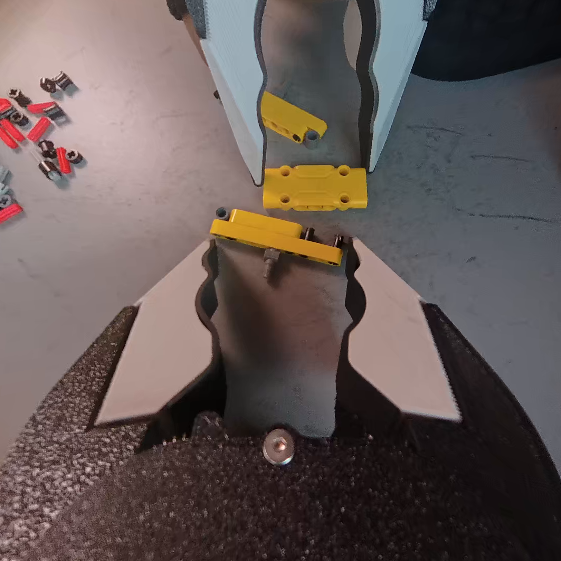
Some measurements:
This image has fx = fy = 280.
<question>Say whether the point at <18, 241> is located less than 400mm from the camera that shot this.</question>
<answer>Yes.</answer>
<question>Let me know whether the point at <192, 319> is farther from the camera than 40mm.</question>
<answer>Yes.</answer>
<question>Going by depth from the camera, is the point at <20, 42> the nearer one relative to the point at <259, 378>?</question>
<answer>No.</answer>
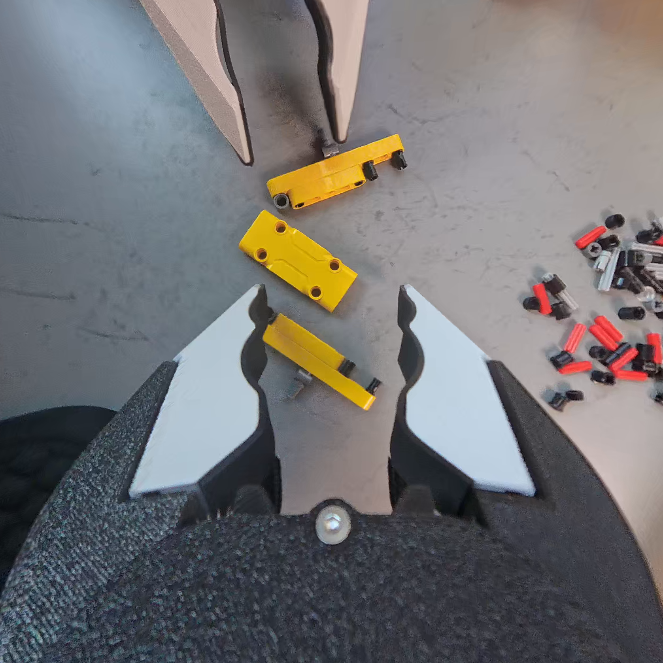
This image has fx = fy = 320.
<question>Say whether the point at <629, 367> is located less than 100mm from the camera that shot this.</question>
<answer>No.</answer>
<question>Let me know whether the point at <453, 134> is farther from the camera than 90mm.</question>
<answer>Yes.</answer>
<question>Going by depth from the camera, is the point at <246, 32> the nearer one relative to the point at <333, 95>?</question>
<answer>No.</answer>
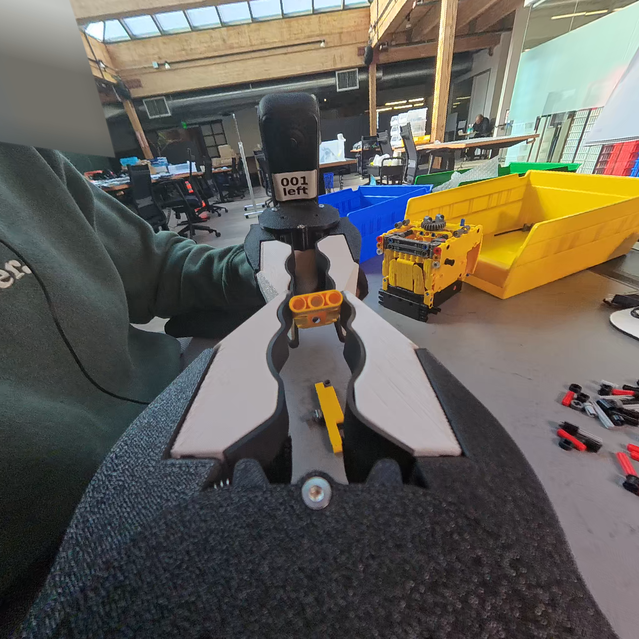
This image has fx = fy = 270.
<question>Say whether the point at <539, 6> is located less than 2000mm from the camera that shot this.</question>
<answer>No.</answer>
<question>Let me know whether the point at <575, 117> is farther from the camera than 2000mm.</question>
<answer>Yes.</answer>
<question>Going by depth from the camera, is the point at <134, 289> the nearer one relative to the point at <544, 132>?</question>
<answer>Yes.</answer>
